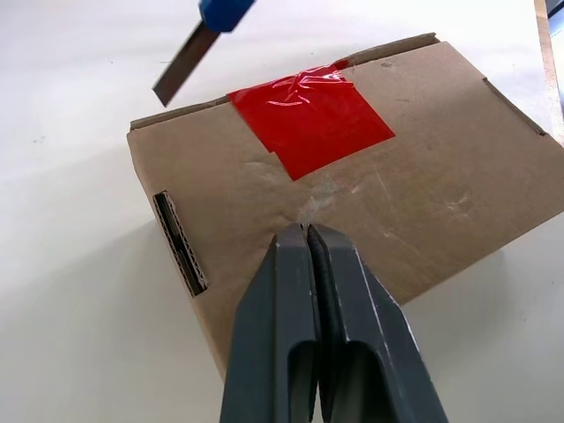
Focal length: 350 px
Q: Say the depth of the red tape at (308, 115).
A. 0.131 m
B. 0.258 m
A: A
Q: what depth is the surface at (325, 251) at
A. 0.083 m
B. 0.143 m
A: A
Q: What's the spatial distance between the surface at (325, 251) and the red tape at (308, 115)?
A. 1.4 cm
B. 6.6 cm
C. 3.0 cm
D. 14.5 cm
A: B
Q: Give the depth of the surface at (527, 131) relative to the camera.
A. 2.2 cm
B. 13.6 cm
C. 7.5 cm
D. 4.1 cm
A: B
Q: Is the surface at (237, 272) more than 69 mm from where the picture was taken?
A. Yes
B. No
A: A
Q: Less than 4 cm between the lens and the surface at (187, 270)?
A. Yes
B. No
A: B
